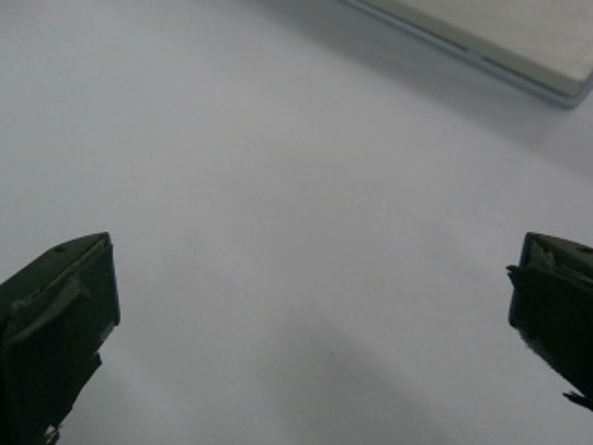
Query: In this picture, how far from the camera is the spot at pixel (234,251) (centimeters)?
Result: 16.5 centimeters
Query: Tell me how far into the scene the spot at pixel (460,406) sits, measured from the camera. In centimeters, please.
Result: 13.7 centimeters
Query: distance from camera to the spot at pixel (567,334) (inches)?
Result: 3.0 inches
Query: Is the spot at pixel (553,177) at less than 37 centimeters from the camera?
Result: yes
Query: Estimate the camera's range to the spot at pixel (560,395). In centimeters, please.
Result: 14.1 centimeters
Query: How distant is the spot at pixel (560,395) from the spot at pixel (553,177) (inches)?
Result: 4.0 inches
